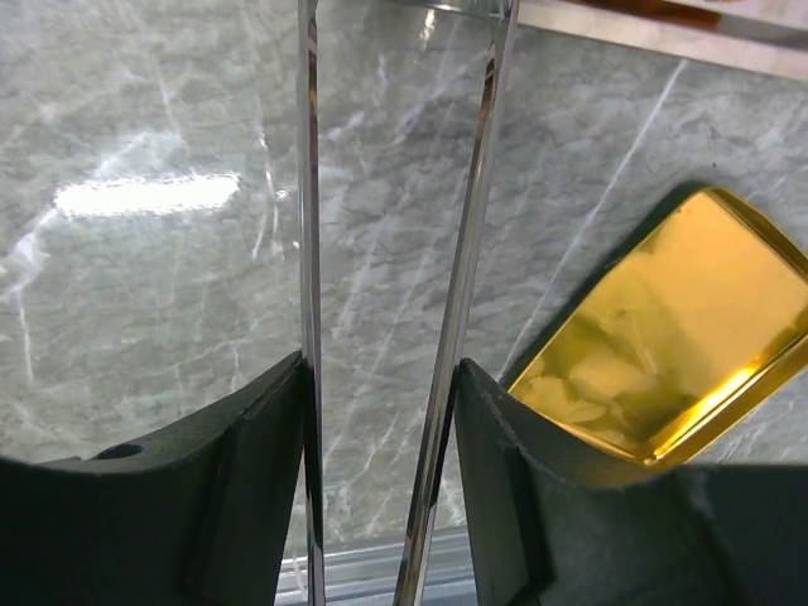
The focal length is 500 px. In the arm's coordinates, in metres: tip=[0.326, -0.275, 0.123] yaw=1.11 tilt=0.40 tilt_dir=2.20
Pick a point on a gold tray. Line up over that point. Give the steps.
Gold tray: at (686, 335)
Where the gripper would land: (350, 230)
Gap right in the picture ≈ 0.210 m
Gap up in the picture ≈ -0.083 m
Picture right, in the arm's axes = (cos(yaw), sin(yaw)) = (cos(1.11), sin(1.11)) = (0.445, 0.896)
Picture up, in the arm's axes = (-sin(yaw), cos(yaw)) = (-0.896, 0.445)
Move = gap right * picture right + gap up * picture up = 0.210 * (0.445, 0.896) + (-0.083) * (-0.896, 0.445) = (0.168, 0.151) m
Goal = tip + move = (0.326, -0.275) + (0.168, 0.151) = (0.494, -0.124) m
Length of the move = sqrt(0.168^2 + 0.151^2) = 0.226 m
Lined up before the move (within 0.02 m)? 0.226 >= 0.02, so no
